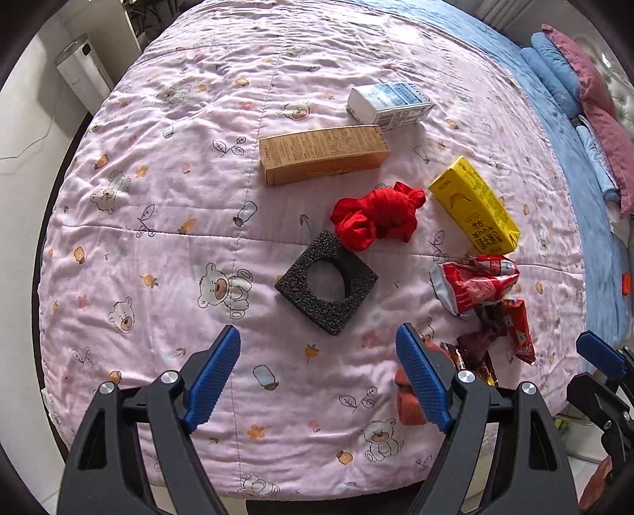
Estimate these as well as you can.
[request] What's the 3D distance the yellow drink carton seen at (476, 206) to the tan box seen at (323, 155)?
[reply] Roughly 170 millimeters.
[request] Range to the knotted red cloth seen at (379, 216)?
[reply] The depth is 211 millimeters.
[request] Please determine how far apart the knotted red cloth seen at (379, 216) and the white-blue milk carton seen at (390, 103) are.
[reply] They're about 150 millimeters apart.
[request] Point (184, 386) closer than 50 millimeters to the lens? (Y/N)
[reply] N
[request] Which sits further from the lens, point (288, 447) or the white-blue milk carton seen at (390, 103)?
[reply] The white-blue milk carton seen at (390, 103), by depth.
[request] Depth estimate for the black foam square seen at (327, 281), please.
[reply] The black foam square seen at (327, 281) sits about 219 millimeters away.
